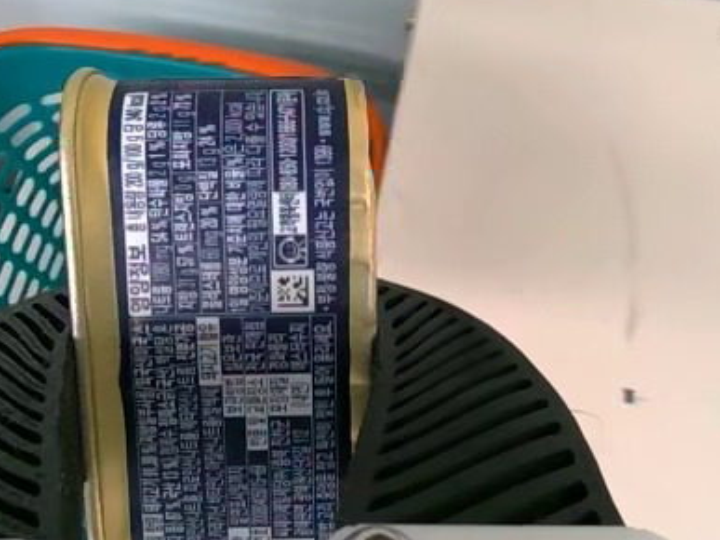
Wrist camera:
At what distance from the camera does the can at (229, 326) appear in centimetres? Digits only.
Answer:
11.2
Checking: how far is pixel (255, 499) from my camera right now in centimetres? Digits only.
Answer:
11.7
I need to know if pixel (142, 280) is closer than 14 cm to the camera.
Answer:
yes
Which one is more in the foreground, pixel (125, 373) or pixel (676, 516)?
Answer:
pixel (125, 373)
